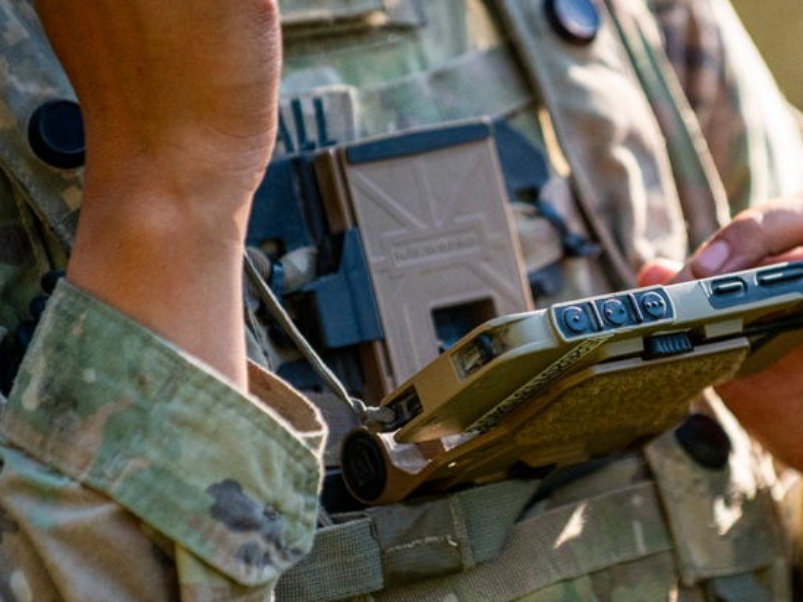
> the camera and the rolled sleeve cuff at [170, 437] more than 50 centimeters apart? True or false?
true
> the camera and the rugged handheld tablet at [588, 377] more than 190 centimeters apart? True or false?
false
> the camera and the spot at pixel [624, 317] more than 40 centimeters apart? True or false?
true
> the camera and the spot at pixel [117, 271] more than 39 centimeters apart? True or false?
true
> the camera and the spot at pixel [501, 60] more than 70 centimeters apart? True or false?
true
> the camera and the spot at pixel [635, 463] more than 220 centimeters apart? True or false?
false
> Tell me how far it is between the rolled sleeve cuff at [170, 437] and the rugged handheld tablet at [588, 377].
13.8 centimeters
